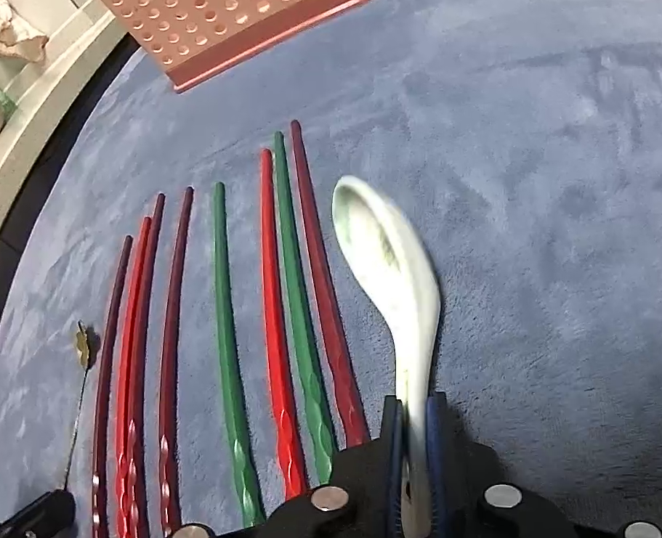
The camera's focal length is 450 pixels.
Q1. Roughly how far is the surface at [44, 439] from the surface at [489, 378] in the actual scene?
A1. 26.3 cm

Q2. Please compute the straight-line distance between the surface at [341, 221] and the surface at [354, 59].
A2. 12.7 cm

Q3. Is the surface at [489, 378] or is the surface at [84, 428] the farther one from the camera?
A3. the surface at [84, 428]

